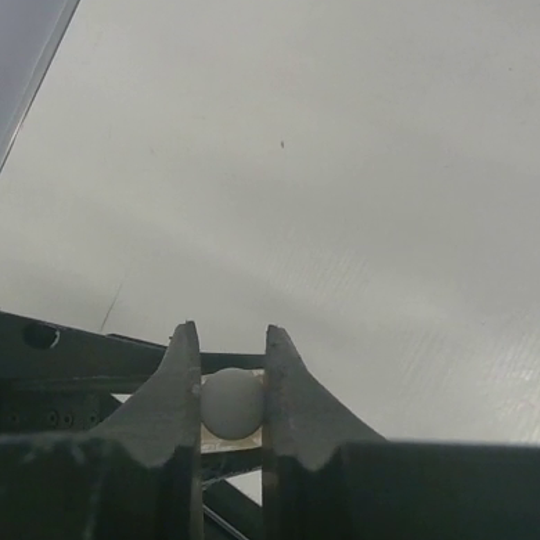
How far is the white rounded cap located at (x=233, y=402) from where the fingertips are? 0.032 m
